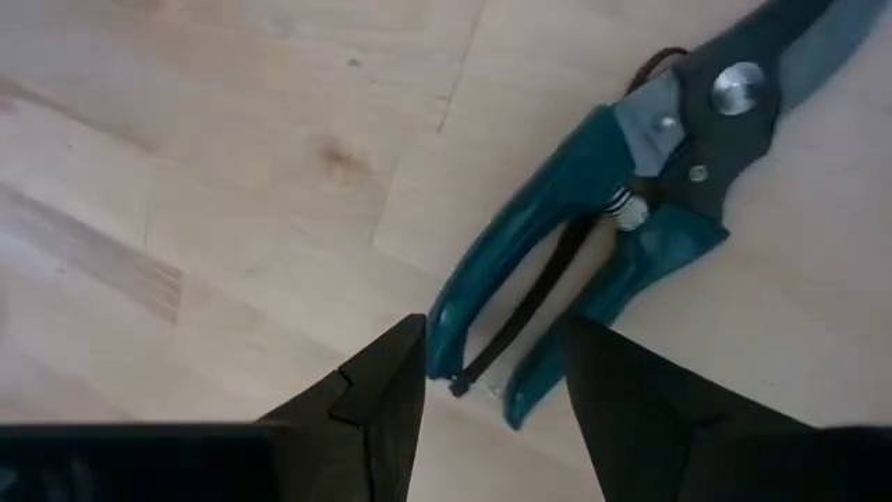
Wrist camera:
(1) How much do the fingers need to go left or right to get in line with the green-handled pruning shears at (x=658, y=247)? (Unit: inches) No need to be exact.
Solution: Right: 2 inches.
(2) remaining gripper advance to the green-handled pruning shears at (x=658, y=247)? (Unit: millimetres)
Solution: 26 millimetres.
